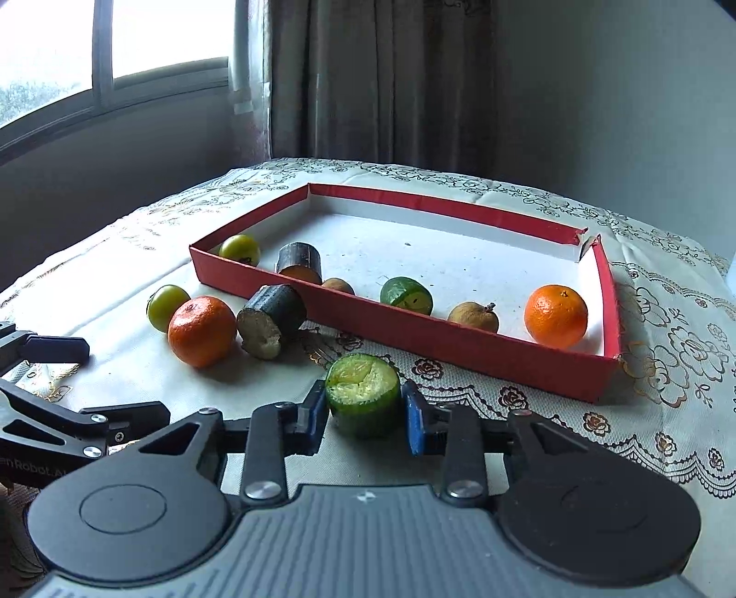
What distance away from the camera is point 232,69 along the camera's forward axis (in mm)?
684

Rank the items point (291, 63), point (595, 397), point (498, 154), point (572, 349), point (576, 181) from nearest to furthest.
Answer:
1. point (595, 397)
2. point (572, 349)
3. point (291, 63)
4. point (576, 181)
5. point (498, 154)

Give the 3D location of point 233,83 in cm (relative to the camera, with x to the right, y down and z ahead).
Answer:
(-33.6, -57.5, 70.6)

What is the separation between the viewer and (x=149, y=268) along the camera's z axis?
0.995ft

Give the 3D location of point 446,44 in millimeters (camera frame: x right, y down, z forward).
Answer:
(279, -890, 897)

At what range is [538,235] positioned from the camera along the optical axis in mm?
305

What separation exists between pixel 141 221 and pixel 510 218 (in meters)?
0.491

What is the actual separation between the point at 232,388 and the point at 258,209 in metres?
0.206

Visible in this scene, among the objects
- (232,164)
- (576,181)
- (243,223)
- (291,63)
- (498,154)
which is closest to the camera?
(243,223)

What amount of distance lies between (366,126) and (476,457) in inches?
36.73

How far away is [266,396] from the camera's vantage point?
179 mm

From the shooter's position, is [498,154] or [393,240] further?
[498,154]

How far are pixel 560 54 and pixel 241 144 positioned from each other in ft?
3.475

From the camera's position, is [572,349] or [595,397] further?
[572,349]

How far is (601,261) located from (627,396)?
128mm

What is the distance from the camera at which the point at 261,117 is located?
2.342 ft

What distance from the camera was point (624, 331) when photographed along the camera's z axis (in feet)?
0.703

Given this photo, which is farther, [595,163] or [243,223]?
[595,163]

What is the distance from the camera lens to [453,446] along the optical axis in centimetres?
7.3

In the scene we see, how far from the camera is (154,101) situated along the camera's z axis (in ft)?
2.165

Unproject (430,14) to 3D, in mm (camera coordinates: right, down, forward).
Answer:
(222, -971, 826)

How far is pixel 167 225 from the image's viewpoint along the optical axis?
400 mm

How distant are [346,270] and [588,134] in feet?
3.484
